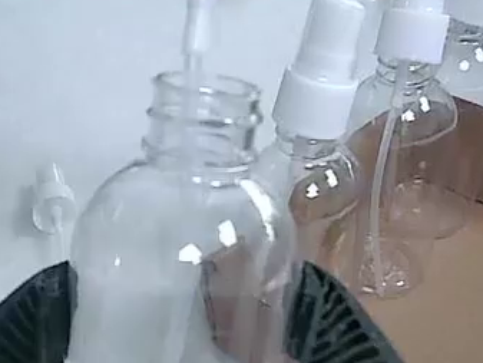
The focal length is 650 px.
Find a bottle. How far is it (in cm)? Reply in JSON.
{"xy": [184, 250], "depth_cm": 11.4}
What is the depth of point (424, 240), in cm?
29.6
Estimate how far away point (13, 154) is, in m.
0.414
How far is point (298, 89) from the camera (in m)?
0.196
